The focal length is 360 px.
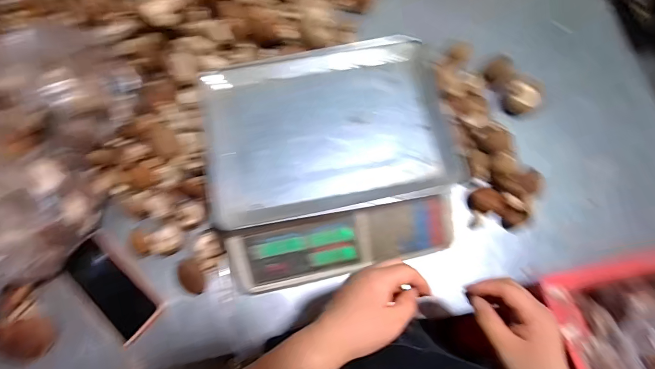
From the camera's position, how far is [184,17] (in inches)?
22.28

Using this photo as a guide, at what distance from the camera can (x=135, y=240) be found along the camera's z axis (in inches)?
20.46

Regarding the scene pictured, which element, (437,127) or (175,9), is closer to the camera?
(437,127)

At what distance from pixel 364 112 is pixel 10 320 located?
23.08 inches

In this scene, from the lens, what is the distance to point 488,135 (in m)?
0.582

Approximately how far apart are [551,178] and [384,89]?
1.123 ft

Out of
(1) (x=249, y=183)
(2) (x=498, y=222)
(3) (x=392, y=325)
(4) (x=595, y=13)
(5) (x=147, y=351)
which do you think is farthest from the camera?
(4) (x=595, y=13)

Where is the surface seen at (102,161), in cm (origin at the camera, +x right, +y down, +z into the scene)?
(-35.2, -3.6, 55.6)

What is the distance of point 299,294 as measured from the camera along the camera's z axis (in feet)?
1.775

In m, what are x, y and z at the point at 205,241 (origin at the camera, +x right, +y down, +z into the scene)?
(-0.185, 0.086, 0.541)

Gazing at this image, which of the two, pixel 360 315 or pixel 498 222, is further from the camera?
pixel 498 222

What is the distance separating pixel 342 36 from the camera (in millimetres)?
638

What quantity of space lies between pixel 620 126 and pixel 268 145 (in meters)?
0.637

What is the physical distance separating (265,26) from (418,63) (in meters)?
0.253

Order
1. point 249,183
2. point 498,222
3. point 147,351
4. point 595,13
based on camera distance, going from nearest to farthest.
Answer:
point 249,183 → point 147,351 → point 498,222 → point 595,13

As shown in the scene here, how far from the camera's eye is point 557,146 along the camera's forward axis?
634 mm

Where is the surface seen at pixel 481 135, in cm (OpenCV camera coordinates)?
(25.4, -8.1, 58.7)

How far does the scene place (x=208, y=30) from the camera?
577mm

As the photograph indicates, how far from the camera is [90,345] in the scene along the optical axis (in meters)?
0.522

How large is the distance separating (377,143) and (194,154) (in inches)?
11.57

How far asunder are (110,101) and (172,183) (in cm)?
15.3

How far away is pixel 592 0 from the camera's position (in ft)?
2.296

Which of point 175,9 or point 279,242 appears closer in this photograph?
point 279,242
